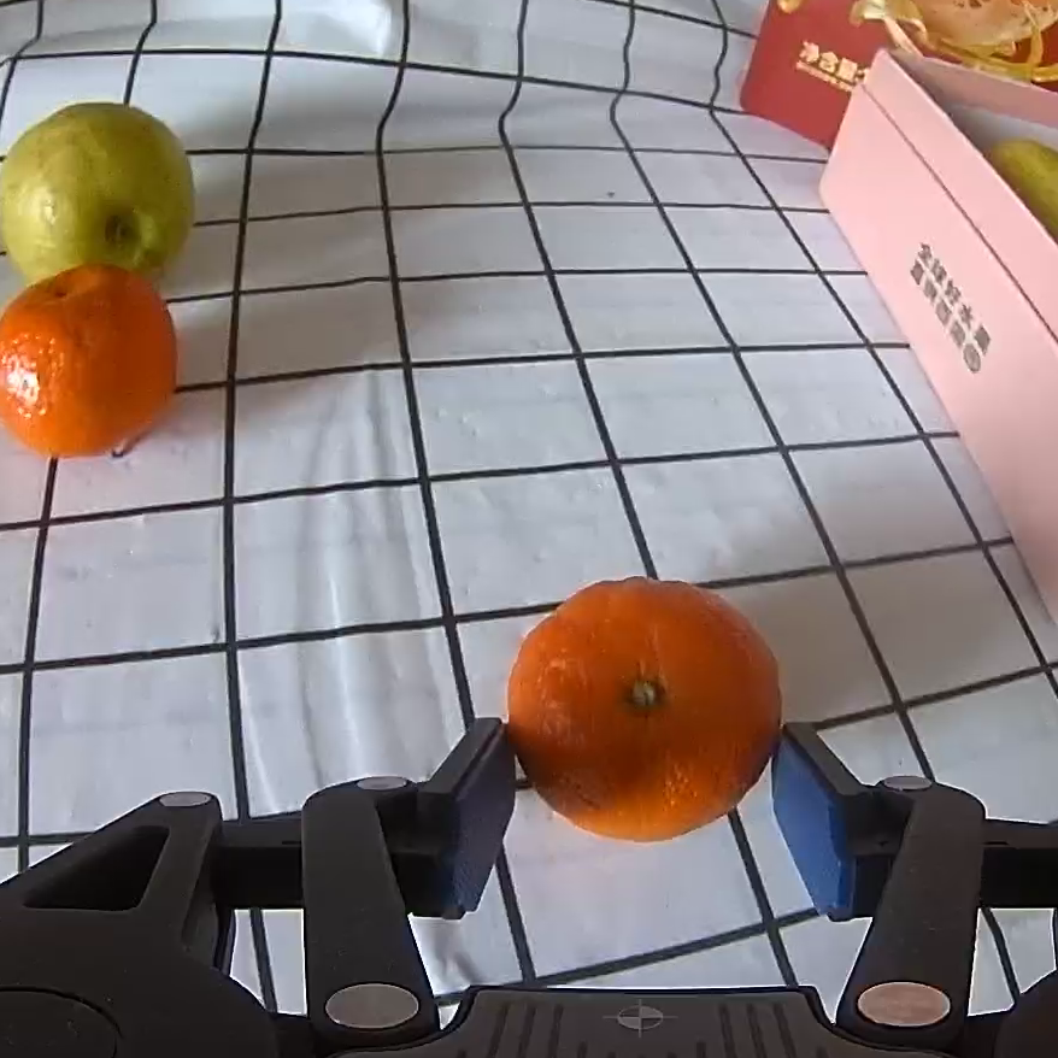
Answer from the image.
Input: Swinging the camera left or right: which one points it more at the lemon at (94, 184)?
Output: Left
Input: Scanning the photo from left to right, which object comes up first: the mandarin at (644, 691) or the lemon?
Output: The lemon
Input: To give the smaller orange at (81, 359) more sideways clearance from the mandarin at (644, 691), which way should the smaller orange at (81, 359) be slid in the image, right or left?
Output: Left
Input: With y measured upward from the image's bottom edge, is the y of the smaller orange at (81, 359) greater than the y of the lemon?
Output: No
